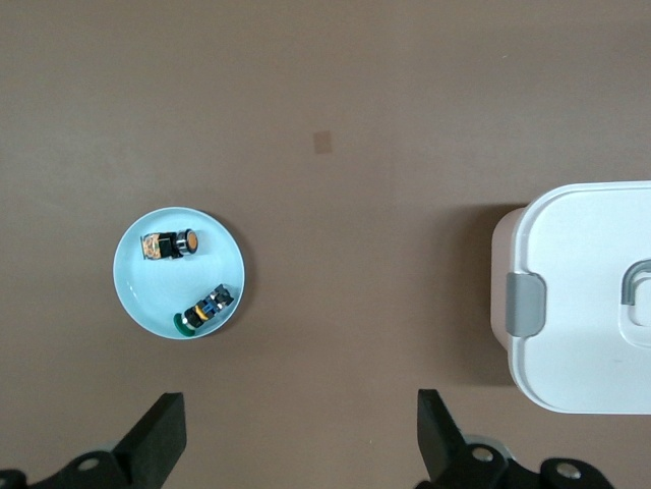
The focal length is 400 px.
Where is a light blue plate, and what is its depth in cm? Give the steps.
Position in the image: (157, 289)
Opposite edges: (113, 273), (244, 273)
Span in the image = 244 − 113 = 131 px
Real span ≈ 18.9 cm
Distance from the camera = focal length × real span / span in the image = 400 × 18.9 / 131 = 57.7 cm
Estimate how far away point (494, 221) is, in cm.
53.7
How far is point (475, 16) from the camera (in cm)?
51.4
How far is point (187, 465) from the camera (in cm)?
59.2
